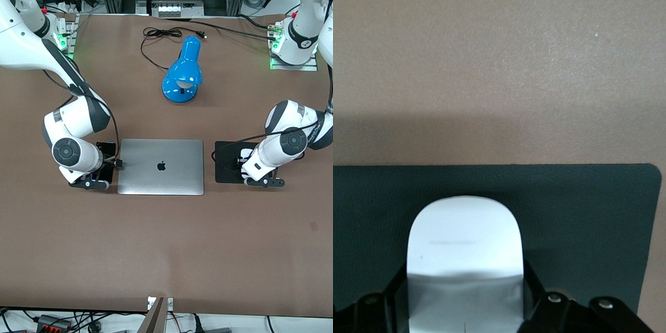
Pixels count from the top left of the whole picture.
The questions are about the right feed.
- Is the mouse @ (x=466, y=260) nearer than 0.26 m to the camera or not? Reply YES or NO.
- YES
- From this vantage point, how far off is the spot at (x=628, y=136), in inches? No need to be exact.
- 6 in, roughly.
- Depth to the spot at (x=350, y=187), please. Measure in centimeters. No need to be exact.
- Depth: 14 cm.
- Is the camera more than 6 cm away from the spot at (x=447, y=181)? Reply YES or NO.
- YES
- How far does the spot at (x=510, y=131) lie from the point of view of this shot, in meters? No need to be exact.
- Close to 0.14 m.
